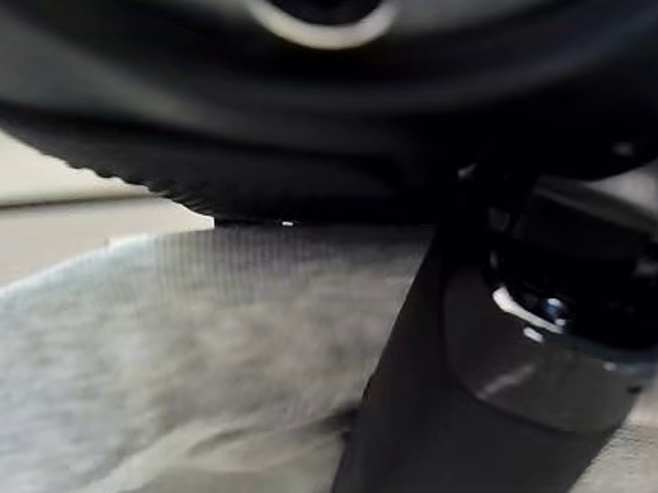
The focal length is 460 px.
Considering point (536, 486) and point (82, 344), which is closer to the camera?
point (536, 486)

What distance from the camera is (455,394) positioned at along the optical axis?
6.0 cm

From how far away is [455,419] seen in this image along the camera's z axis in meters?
0.06

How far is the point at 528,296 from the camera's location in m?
0.05

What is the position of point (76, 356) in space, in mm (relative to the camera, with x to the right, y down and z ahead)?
(-58, 26, 111)

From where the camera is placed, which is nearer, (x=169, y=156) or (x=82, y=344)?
(x=169, y=156)

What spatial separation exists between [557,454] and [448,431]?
1.6 centimetres

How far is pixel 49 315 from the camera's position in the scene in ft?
0.39

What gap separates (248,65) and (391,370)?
47mm

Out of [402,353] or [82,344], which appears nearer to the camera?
[402,353]

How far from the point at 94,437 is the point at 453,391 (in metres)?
0.09

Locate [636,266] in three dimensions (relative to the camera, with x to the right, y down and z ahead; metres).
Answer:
(0.036, 0.002, 0.050)

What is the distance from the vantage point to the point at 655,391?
0.200 feet

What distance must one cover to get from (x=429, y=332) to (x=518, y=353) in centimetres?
1.3

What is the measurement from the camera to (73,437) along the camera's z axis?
4.33 inches

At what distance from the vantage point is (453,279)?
0.06 meters

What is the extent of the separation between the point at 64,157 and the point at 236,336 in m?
0.04

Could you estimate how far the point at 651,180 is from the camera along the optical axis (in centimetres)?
5.6

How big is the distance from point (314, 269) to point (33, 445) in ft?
0.28

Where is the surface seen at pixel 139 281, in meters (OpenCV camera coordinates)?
(-0.042, 0.008, 0.108)

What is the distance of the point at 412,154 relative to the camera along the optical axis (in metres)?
0.06
